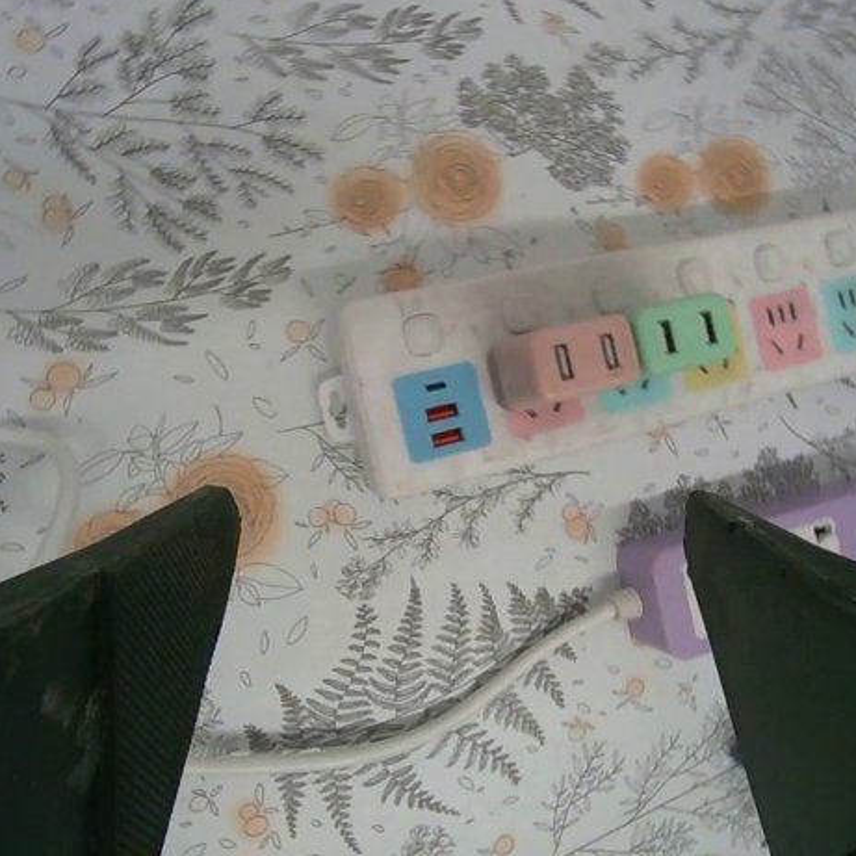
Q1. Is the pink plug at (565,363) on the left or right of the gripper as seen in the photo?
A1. Right.

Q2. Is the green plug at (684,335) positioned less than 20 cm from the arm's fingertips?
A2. Yes.

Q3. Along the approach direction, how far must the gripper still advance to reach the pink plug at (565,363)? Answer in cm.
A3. 9.4 cm.

